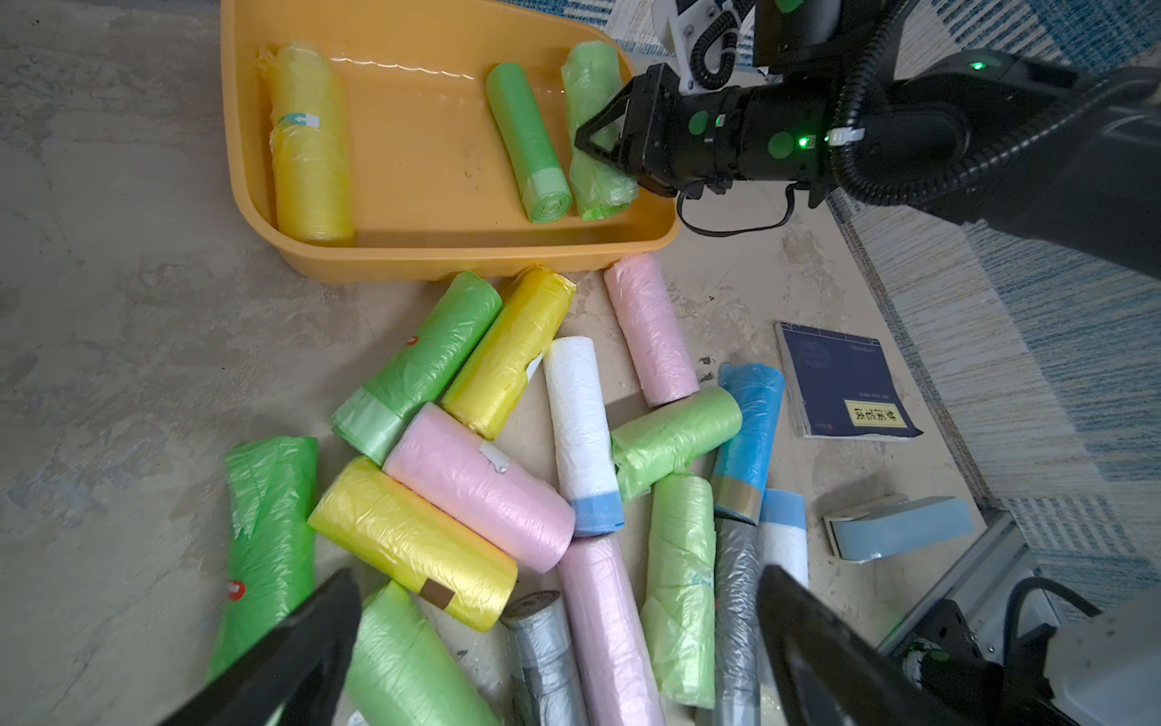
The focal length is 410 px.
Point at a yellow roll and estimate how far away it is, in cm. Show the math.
Position in the image: (369, 515)
Edge pixels: (331, 487), (505, 603)
Size in the image = sqrt((505 - 331)**2 + (603 - 487)**2) = 209 px
Actual size ~ 12.6 cm
Depth = focal length * actual size / size in the image = 410 * 12.6 / 209 = 24.7 cm
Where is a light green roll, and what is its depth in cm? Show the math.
Position in the image: (679, 581)
Edge pixels: (646, 590), (713, 590)
Size in the image = 713 - 646 = 67 px
Actual size ~ 5.0 cm
Depth = focal length * actual size / size in the image = 410 * 5.0 / 67 = 30.6 cm
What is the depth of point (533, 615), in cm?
26.2
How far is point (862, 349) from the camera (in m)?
0.528
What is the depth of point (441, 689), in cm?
22.9
